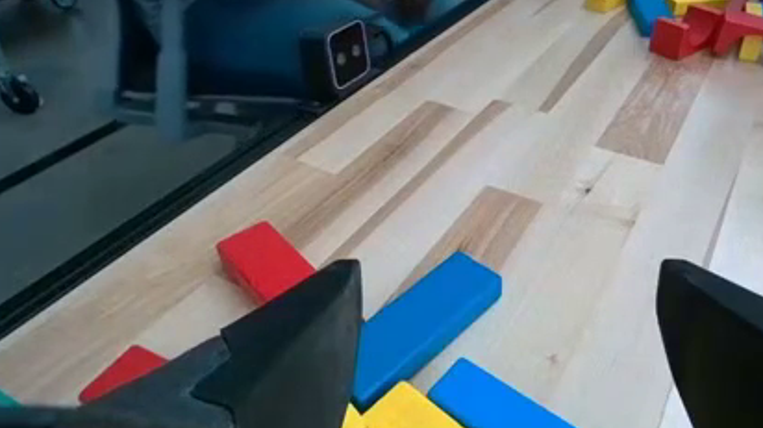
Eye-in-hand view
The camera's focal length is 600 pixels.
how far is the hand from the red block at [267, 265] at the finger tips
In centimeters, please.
Approximately 21.0 cm.

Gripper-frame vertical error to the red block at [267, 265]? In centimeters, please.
8.3 cm down.

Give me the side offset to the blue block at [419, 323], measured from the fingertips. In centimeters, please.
2.6 cm to the left.

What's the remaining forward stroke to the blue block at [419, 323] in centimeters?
Approximately 13.2 cm.

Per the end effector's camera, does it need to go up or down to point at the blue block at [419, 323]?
Down.

